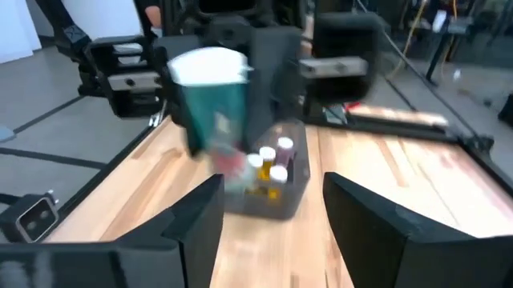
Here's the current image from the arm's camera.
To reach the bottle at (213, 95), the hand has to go left.
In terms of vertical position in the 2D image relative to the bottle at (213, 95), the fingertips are further down.
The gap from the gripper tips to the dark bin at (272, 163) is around 32.0 cm.
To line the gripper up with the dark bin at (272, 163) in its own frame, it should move 1.7 cm right and 12.8 cm down.
